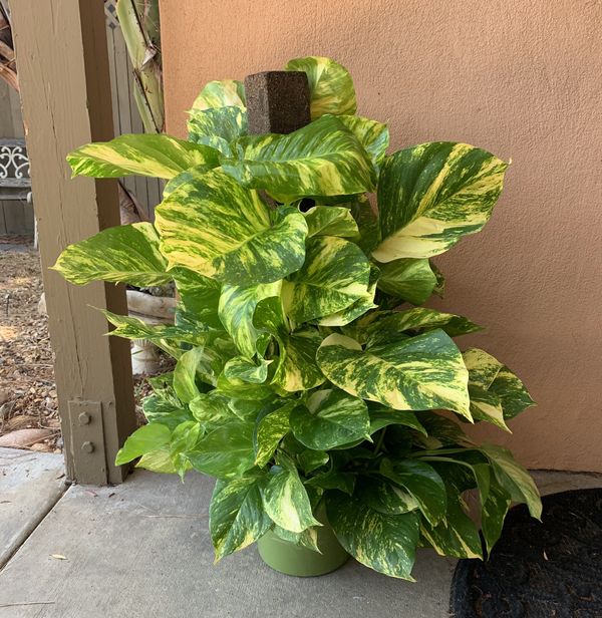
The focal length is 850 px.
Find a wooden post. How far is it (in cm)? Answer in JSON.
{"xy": [277, 101], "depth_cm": 166.5}
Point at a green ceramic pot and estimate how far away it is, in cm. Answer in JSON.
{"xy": [302, 555], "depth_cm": 192.6}
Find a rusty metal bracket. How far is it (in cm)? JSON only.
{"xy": [88, 441], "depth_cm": 225.5}
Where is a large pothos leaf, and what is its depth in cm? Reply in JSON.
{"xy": [398, 372], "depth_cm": 153.9}
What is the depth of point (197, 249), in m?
1.418
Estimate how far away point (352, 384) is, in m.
1.549
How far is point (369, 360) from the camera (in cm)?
159.4
